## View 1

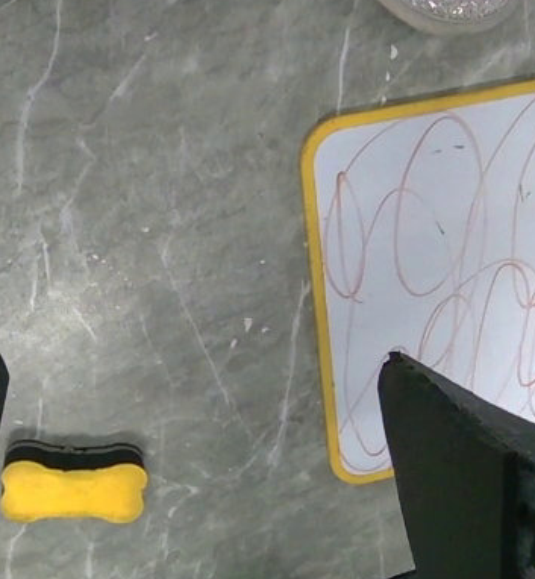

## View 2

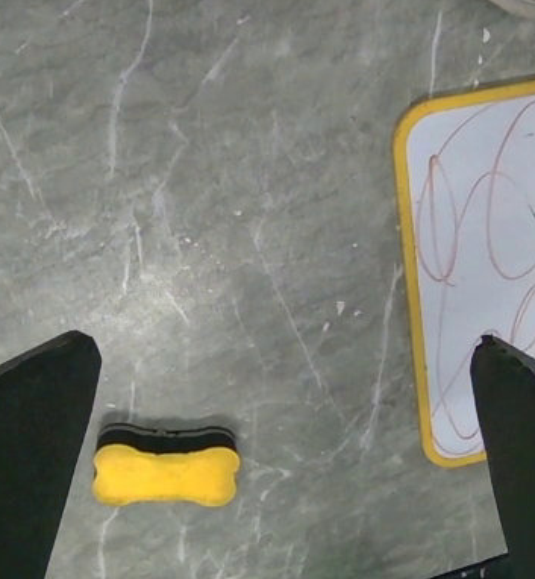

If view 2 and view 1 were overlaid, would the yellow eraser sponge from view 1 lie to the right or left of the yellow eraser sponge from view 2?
left
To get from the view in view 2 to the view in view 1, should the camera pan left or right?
right
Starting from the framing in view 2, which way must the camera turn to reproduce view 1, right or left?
right
